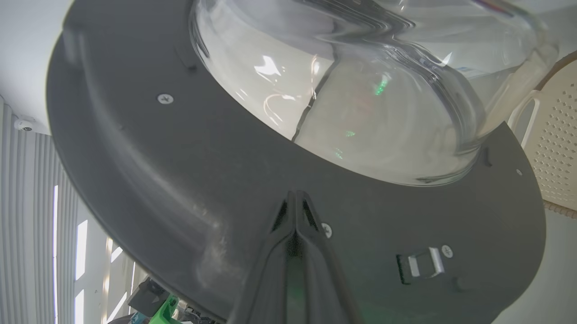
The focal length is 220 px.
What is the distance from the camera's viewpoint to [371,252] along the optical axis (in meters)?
0.121
